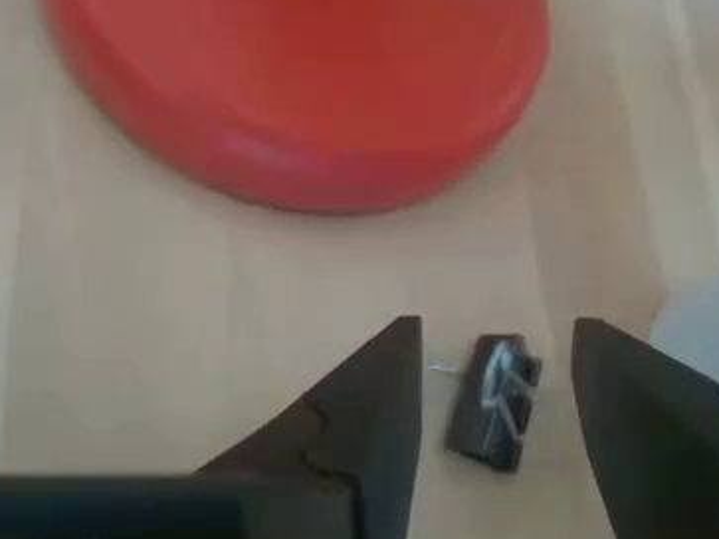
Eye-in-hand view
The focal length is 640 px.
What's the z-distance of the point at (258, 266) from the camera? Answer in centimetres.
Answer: roughly 16.9cm
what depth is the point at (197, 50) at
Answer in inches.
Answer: roughly 6.1in
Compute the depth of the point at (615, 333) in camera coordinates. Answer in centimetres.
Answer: roughly 9.4cm
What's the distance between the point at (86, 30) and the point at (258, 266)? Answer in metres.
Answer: roughly 0.068m
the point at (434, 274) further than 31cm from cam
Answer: no
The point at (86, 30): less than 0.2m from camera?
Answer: yes
